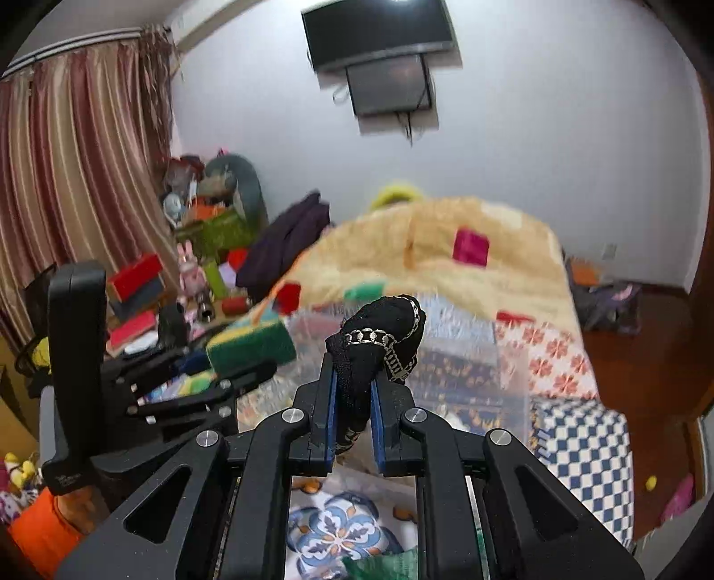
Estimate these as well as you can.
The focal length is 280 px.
<question>Checking: how far is the plain white wall at x=535, y=133 from my camera right now?</question>
<answer>Roughly 93.1 centimeters.</answer>
<question>What's the camera depth reading for point x=427, y=423?</question>
<answer>Roughly 7.2 centimeters.</answer>
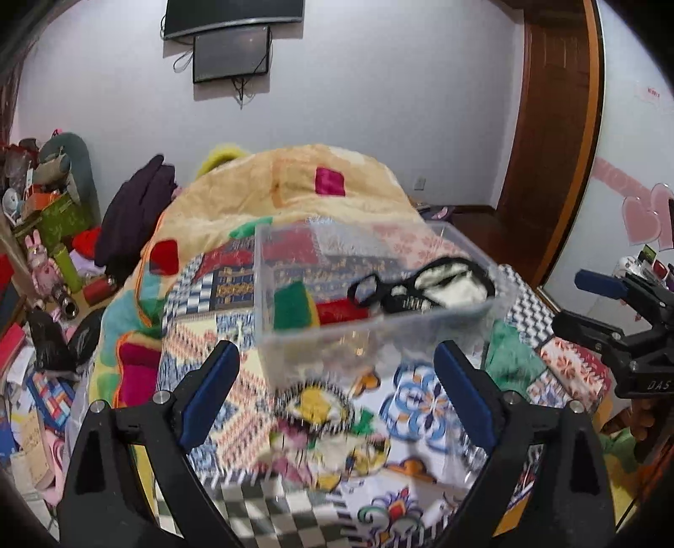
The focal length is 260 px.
<question>Checking: how far is the red cloth at x=339, y=312 from my camera right now?</question>
<answer>Roughly 24.2 centimeters.</answer>
<question>What's the camera depth reading for the yellow-and-green sponge at x=292, y=310?</question>
<answer>Roughly 22.0 centimeters.</answer>
